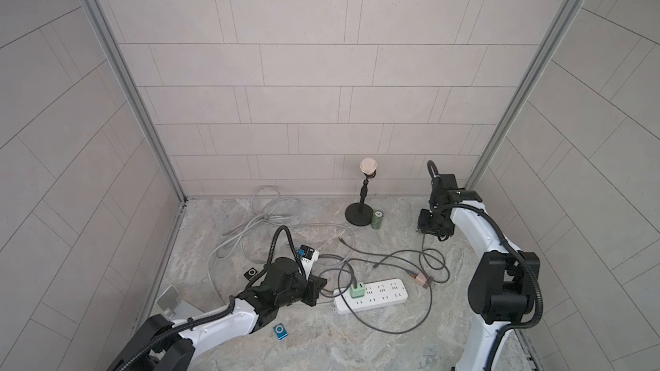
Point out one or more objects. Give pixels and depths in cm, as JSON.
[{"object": "green charger plug", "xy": [357, 292], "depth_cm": 88.0}, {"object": "green camouflage tape roll", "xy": [377, 216], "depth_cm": 106.7}, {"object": "beige microphone on stand", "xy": [359, 214], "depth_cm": 113.8}, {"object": "blue mp3 player", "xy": [280, 331], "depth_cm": 85.4}]
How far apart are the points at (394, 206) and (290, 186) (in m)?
0.427
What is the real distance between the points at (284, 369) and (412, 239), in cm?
62.1
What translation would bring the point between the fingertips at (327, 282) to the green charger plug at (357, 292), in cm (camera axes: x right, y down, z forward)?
9.3, 4.0, 4.8
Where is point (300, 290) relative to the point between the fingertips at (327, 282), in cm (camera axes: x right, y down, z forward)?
-7.0, 0.0, -10.1
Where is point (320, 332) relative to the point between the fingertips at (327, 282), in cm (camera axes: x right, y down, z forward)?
-1.8, 15.3, 3.4
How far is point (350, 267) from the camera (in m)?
1.006
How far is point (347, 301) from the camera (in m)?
0.896
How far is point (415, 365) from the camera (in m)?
0.809
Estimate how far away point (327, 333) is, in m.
0.864
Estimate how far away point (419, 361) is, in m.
0.816
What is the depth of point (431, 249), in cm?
104.0
